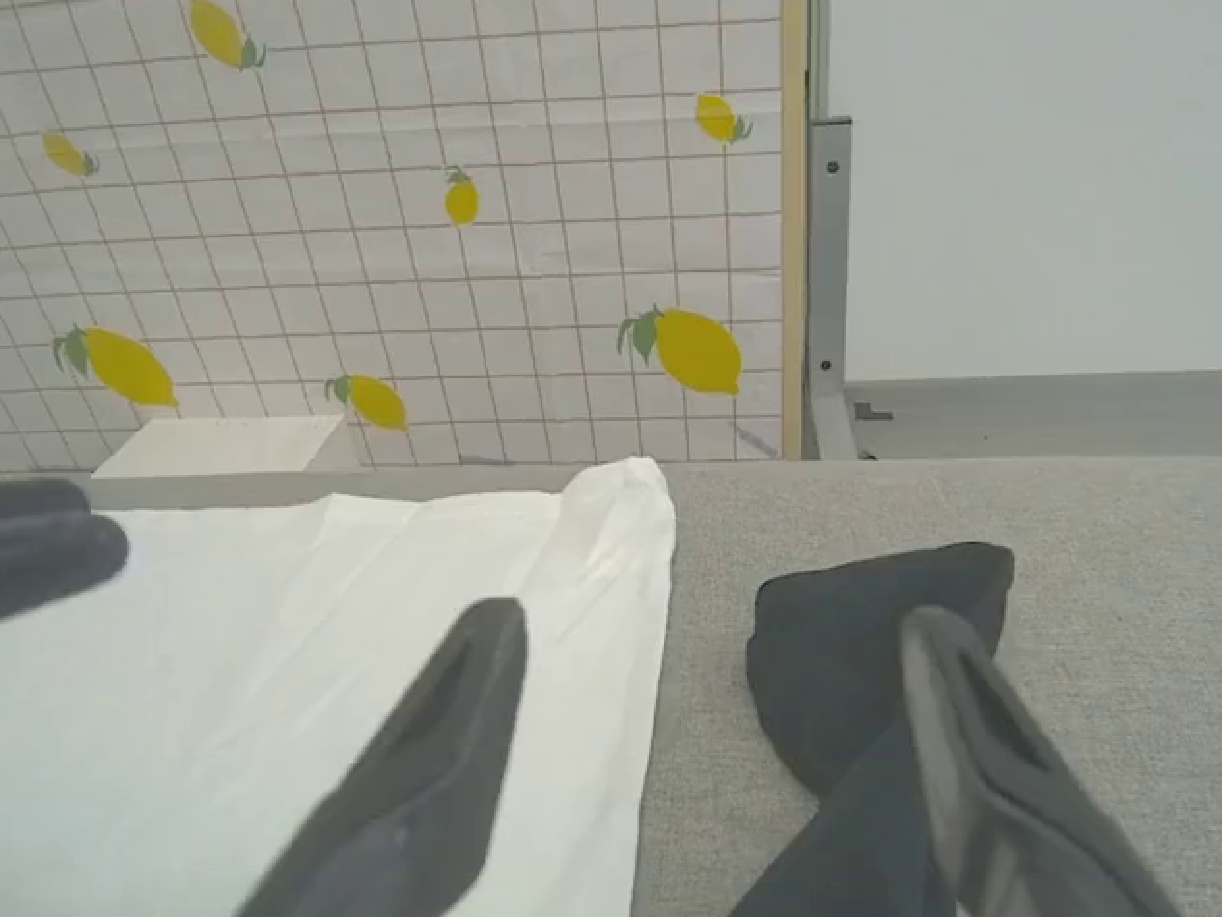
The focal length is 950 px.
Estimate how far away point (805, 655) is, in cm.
28.8
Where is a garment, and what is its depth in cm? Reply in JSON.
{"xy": [827, 707], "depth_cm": 27.4}
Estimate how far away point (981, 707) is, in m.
0.093
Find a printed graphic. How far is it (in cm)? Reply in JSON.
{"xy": [699, 350], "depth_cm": 86.3}
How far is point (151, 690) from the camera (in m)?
0.312
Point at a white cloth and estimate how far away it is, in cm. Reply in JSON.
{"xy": [4, 823], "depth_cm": 27.0}
